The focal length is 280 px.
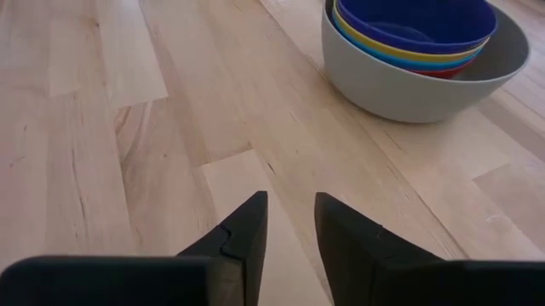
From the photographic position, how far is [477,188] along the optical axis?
0.654 feet

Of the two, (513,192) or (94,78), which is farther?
(94,78)

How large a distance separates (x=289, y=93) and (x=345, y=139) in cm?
6.8

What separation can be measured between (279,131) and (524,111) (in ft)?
0.747

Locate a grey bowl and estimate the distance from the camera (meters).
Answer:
(400, 94), 0.209 meters

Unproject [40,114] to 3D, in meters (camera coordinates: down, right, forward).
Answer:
(-0.033, -0.191, 0.225)

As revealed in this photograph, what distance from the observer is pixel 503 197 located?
0.196 meters

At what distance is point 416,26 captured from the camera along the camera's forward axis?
0.263 m

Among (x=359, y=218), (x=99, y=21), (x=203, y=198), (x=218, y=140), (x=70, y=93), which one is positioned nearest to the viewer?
(x=359, y=218)

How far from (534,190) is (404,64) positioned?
13.4cm

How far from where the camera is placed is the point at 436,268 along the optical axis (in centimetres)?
4.1

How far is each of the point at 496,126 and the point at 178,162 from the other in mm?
268

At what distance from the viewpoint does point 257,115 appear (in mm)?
233

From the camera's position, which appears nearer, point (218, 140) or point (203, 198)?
point (203, 198)

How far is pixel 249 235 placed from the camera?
0.068 meters

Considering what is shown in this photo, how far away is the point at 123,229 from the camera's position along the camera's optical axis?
6.75 inches

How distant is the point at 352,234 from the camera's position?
0.071 meters

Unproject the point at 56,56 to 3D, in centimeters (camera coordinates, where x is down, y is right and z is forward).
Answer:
(-9.7, -21.4, 27.1)
